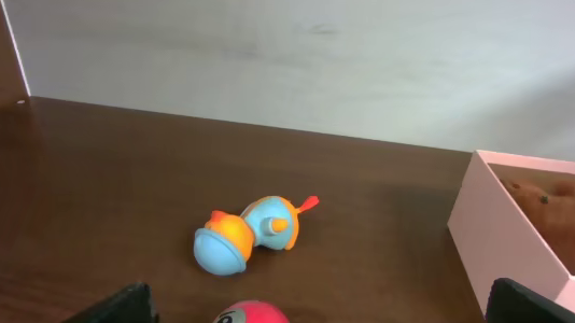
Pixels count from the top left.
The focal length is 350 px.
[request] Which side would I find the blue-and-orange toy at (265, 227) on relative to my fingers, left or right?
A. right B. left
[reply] B
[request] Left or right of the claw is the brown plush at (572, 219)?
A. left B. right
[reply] B
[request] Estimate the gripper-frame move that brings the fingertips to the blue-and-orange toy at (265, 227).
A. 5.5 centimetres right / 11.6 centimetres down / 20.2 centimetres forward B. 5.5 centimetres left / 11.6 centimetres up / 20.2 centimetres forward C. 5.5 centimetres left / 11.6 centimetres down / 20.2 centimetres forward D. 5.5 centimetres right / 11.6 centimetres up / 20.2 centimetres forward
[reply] C
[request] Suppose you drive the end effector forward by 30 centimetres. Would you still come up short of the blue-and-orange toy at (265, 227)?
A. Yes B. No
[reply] B
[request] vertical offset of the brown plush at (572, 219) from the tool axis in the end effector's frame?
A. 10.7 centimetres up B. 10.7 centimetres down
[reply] B
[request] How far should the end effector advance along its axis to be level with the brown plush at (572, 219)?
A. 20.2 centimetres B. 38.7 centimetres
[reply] A
